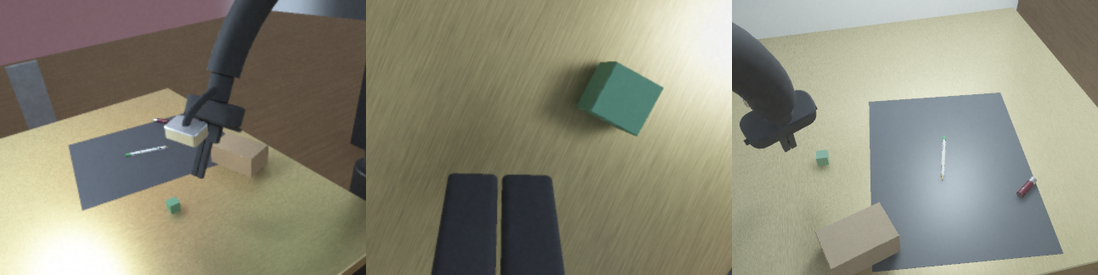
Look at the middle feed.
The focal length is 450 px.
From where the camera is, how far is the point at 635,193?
21.7cm

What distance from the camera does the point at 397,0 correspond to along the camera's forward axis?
0.183 m

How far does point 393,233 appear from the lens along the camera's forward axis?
198 millimetres

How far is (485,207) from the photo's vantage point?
92 millimetres

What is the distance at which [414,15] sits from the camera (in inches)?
7.29

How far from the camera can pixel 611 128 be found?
0.210m

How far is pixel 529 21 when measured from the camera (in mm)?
195

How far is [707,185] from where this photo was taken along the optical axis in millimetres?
222
